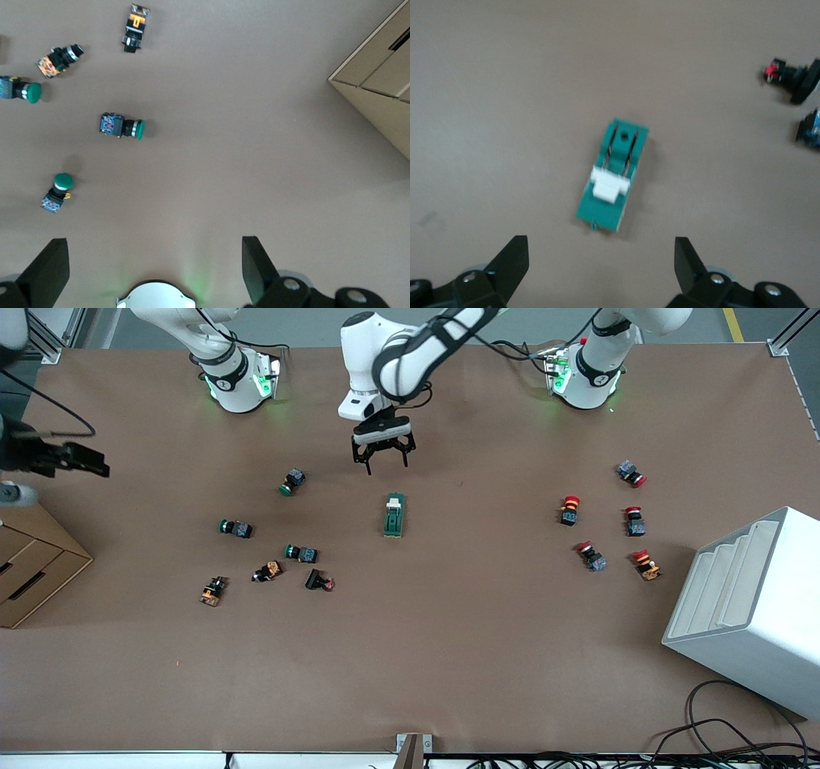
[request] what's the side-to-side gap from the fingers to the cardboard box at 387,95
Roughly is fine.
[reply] Should be 30 centimetres to the right.
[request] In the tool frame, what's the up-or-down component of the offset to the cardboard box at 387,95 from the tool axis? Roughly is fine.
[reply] Jog 8 centimetres up.
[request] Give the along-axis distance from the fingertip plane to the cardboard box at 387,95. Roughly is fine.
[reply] The cardboard box at 387,95: 24 centimetres.
